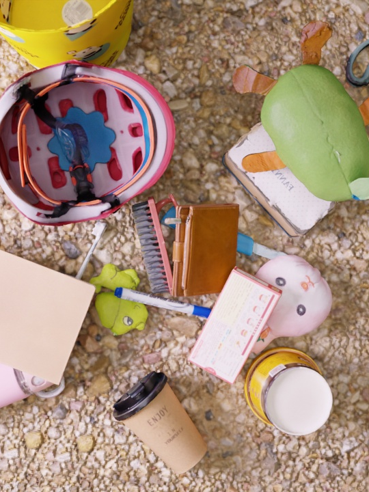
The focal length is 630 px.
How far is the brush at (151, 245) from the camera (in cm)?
90.2
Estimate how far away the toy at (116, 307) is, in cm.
91.8
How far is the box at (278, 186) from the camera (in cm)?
92.4
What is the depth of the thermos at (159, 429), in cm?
89.2
